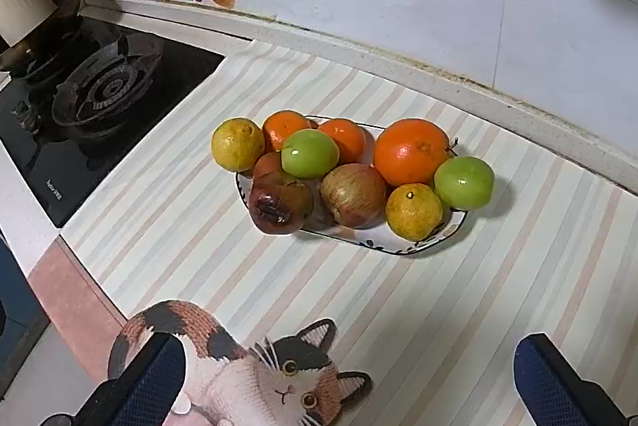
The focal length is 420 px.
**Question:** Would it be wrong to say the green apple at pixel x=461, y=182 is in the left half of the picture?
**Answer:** yes

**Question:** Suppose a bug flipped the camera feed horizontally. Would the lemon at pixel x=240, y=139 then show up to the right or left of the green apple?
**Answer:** right

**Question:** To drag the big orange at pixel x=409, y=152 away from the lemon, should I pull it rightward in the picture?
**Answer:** yes

